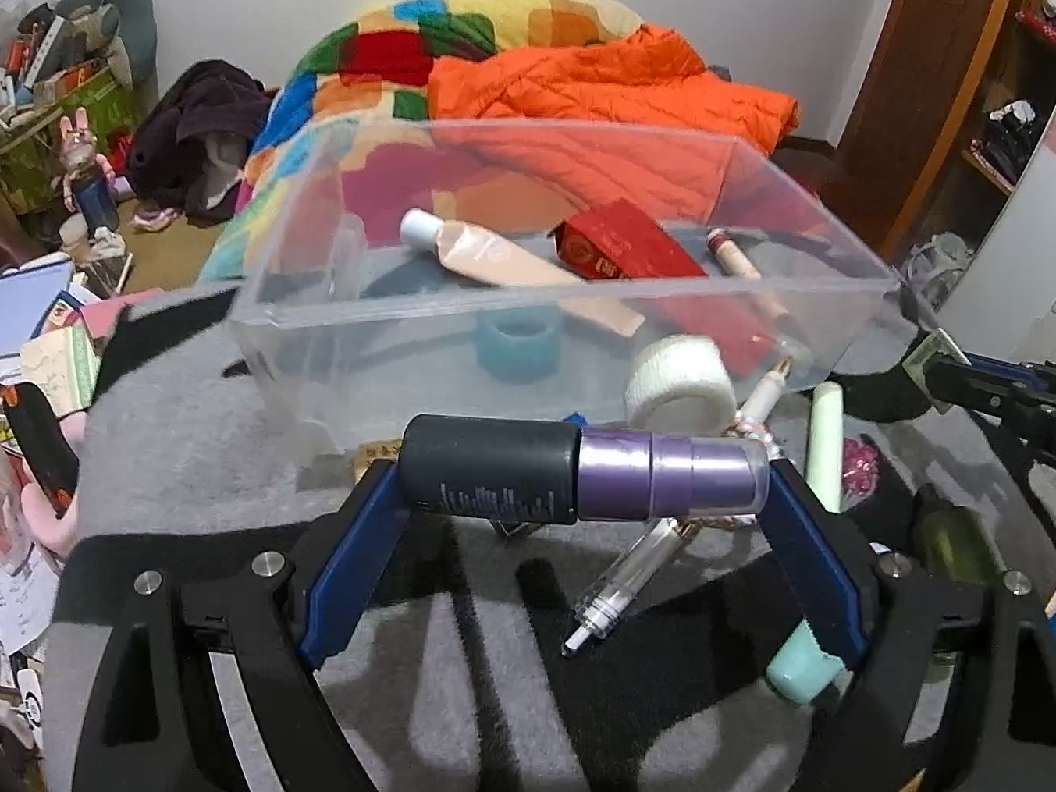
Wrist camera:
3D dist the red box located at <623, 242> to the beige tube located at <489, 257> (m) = 0.073
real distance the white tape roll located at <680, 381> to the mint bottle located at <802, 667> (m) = 0.106
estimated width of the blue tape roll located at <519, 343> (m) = 0.028
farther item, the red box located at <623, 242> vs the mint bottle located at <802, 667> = red box
